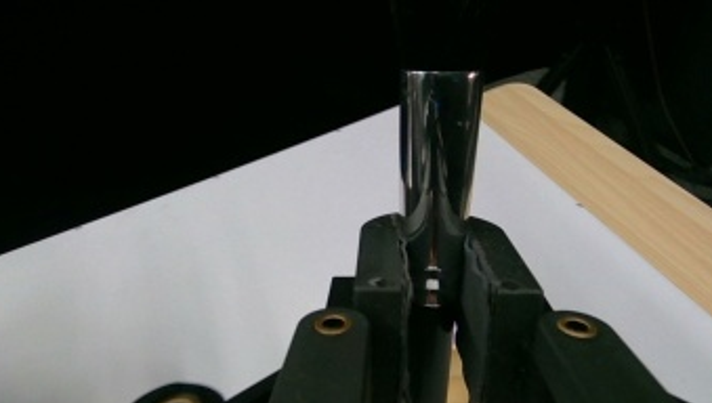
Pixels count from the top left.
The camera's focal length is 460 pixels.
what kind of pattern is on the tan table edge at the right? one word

Woodgrain

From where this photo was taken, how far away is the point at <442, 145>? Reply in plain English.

Close to 83 millimeters.

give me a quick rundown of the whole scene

A black two-jaw gripper is in the foreground with a shiny metallic cylinder upright at its fingertips. Behind it is a white surface on a light wood-look tabletop, and the background is mostly black.

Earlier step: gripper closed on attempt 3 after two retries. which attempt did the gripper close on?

Attempt 3

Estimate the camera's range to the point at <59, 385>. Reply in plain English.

309 millimeters, roughly.

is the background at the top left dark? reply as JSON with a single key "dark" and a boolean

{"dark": true}

